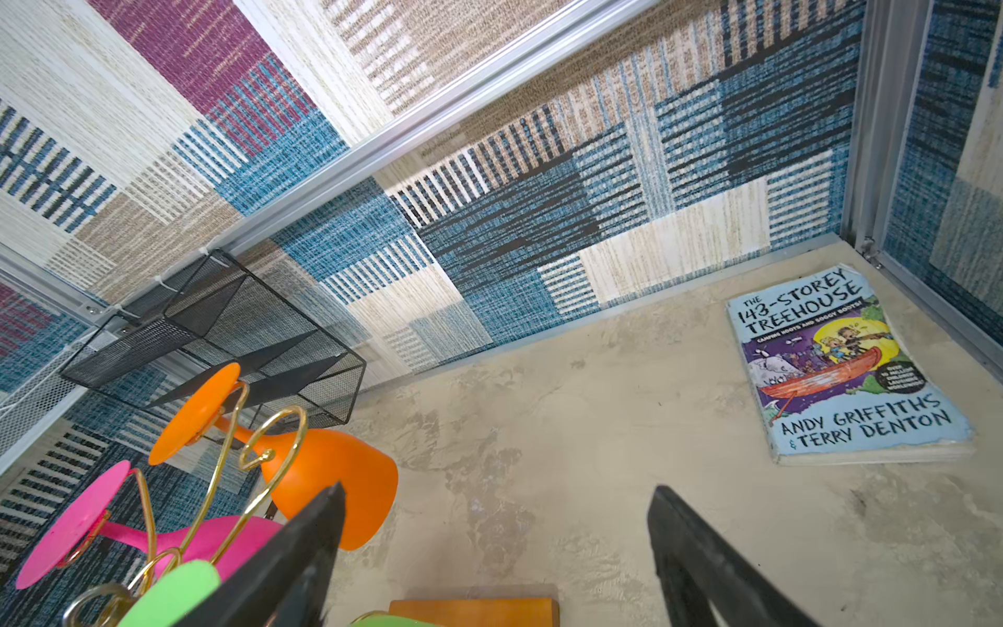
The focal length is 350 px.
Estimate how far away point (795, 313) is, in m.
0.407
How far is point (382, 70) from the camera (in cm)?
39.9
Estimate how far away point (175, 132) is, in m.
0.449
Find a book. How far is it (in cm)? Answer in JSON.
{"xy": [851, 406], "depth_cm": 33.0}
